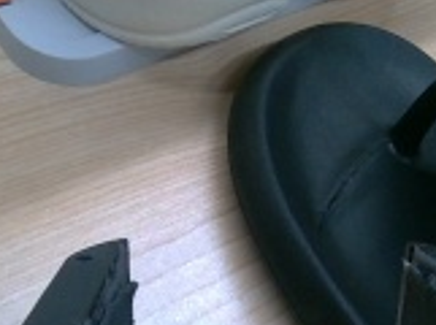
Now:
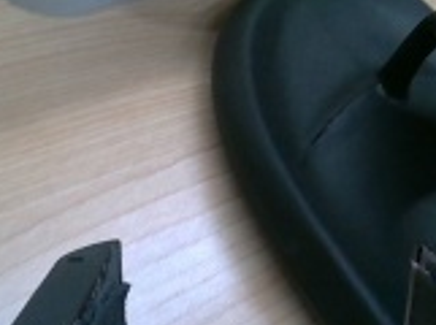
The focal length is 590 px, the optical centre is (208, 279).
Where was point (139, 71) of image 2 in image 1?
[156, 137]
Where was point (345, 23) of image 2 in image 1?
[355, 83]
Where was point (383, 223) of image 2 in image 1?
[400, 285]
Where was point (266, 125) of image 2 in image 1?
[284, 193]
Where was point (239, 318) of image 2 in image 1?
out of view
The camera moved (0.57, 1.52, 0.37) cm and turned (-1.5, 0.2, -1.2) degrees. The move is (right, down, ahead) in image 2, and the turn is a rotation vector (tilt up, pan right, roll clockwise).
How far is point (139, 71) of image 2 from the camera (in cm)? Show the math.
Same point in image 1: (156, 137)
Lens distortion: small
With the camera's turn undone = (156, 137) rotated by (1.5, -0.2, 1.2) degrees = (157, 119)
Shift in y = 119 - 71 = 48 px
Pixels from centre = 119 - 279 = -160 px
Depth = (focal length * move down - pixels from centre * move ahead) / shift = (590 * 1.52 - (-160) * 0.37) / 48 = (896.8 - (-59.2)) / 48 = 956 / 48 = 19.9 cm
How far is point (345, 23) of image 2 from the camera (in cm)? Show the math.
Same point in image 1: (355, 83)
Lens distortion: small
With the camera's turn undone = (355, 83) rotated by (1.5, -0.2, 1.2) degrees = (358, 69)
Shift in y = 69 - 23 = 46 px
Pixels from centre = 69 - 279 = -210 px
Depth = (focal length * move down - pixels from centre * move ahead) / shift = (590 * 1.52 - (-210) * 0.37) / 46 = (896.8 - (-77.7)) / 46 = 974.5 / 46 = 21.2 cm
